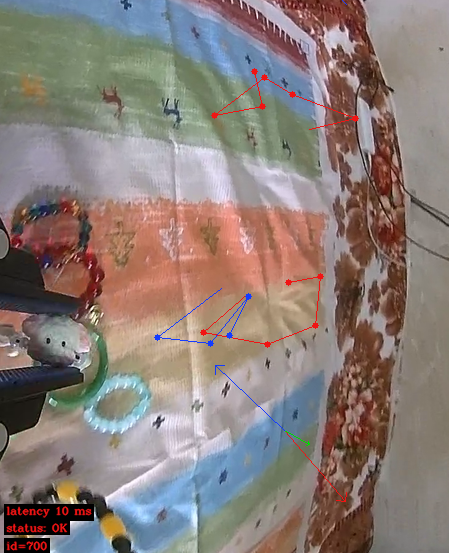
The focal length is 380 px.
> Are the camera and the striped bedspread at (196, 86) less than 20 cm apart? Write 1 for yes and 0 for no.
0
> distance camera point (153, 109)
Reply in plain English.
Close to 36.4 cm.
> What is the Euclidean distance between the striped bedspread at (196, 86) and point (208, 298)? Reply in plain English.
The distance is about 25.8 cm.
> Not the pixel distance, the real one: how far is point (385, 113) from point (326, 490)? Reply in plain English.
My estimate is 104.1 cm.
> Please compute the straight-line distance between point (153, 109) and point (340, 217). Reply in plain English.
They're about 53.2 cm apart.
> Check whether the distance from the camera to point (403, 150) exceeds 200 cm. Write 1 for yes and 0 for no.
0
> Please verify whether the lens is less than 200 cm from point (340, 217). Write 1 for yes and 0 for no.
1
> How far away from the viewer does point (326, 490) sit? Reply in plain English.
I'd estimate 88.5 cm.
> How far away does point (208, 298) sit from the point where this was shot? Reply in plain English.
44.1 cm from the camera.
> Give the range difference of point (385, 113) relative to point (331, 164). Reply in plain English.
Just about 18.2 cm.
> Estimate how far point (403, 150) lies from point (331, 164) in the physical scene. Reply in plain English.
About 38.6 cm.
